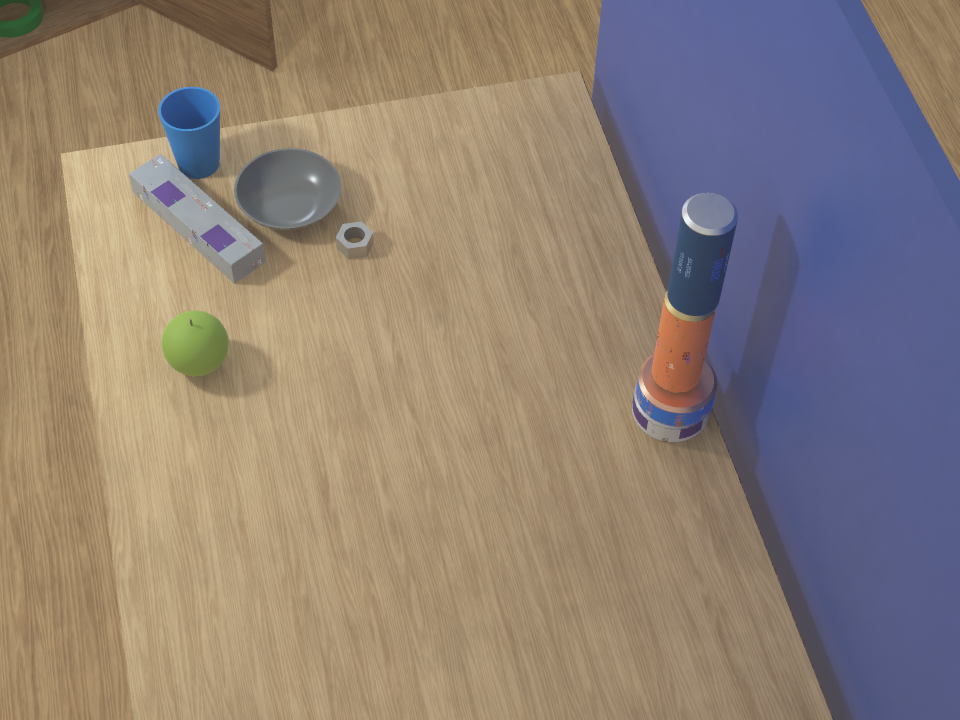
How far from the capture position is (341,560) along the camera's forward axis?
170.4 centimetres

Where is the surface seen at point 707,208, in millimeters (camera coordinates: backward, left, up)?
(-1549, -215, 143)

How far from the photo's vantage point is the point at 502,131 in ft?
6.775

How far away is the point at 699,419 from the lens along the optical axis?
176.3cm

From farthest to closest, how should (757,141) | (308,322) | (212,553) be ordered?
(308,322), (212,553), (757,141)

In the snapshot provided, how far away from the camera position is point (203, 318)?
180.2 cm

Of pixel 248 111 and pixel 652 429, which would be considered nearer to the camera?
pixel 652 429

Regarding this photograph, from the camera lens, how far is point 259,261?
192.3cm

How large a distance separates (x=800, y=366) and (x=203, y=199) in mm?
756

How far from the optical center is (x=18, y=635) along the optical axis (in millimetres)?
2354

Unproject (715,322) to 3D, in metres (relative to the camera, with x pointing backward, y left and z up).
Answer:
(-1.836, -0.264, 0.042)

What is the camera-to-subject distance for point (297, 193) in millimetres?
1993

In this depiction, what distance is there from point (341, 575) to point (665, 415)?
1.255ft

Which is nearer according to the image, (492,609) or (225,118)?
(492,609)

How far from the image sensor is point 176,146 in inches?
77.11

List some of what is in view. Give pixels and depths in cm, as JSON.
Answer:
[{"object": "nut", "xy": [351, 233], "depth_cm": 195.0}, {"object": "can", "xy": [680, 349], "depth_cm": 168.3}]

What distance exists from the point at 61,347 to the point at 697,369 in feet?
4.267

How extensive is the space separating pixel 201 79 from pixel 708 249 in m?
1.685
